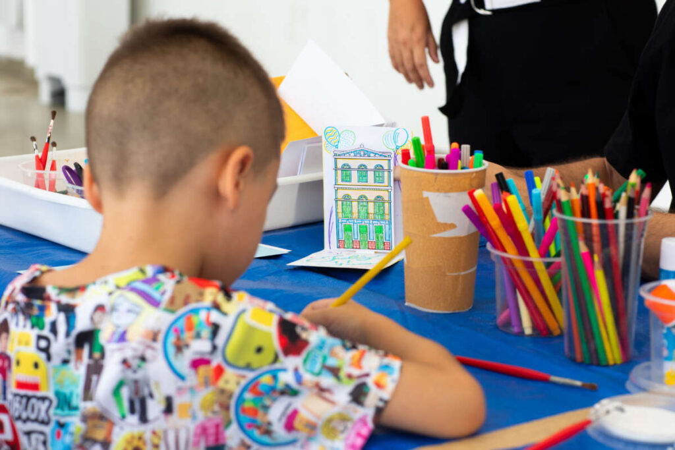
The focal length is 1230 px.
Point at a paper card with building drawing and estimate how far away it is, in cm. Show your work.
Pixel: (359, 196)
Opposite edges: (348, 266), (370, 128)
Size in the image = sqrt((370 - 348)**2 + (266 - 128)**2) = 140 px
Actual size ~ 15.7 cm
Distance from the camera = focal length * actual size / size in the image = 1230 * 15.7 / 140 = 137.9 cm
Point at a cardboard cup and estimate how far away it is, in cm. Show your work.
Pixel: (440, 236)
Opposite edges: (438, 155), (441, 311)
Size in the image = sqrt((441 - 438)**2 + (311 - 155)**2) = 156 px
Actual size ~ 14.7 cm
Distance from the camera = focal length * actual size / size in the image = 1230 * 14.7 / 156 = 115.9 cm
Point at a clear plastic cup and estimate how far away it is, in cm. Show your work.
Pixel: (600, 285)
Opposite edges: (598, 364), (602, 219)
Size in the image = sqrt((602 - 598)**2 + (364 - 219)**2) = 145 px
Actual size ~ 12.0 cm
Distance from the camera = focal length * actual size / size in the image = 1230 * 12.0 / 145 = 101.8 cm
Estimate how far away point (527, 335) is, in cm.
110.7
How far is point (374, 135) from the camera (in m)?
1.369
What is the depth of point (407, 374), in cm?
92.0
